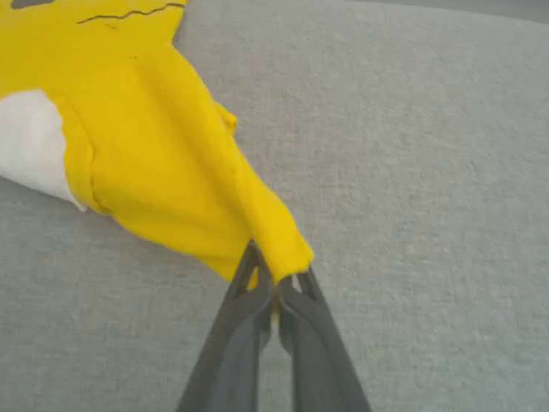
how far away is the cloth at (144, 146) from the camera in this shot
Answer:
5.7 inches.
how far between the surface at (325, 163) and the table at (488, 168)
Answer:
3.7 inches.
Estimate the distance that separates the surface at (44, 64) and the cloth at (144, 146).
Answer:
4.0 inches.
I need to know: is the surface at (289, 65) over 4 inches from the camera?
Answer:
Yes.
